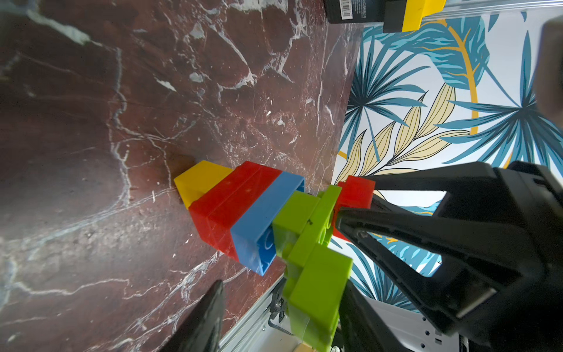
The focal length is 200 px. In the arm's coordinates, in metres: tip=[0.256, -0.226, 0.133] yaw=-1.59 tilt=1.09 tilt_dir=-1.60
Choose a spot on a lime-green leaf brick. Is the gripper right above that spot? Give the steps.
Lime-green leaf brick: pixel (317, 284)
Going straight down, the gripper lands at: (281, 287)
Gap right in the image ~ 0.003 m
Gap up in the image ~ 0.008 m
Image right, in the arm's axes = (cos(yaw), sin(yaw)) = (cos(-1.59), sin(-1.59)) = (-0.019, -1.000)
Image up, in the arm's axes = (-sin(yaw), cos(yaw)) = (1.000, -0.019)
Move = gap right * image right + gap up * image up = 0.003 * (-0.019, -1.000) + 0.008 * (1.000, -0.019) = (0.008, -0.003) m
New position = tip + move = (0.256, -0.226) + (0.008, -0.003) = (0.264, -0.229) m
Length of the move = sqrt(0.008**2 + (-0.003)**2) = 0.009 m
Lined up (within 0.02 m)? 0.009 < 0.02, so yes
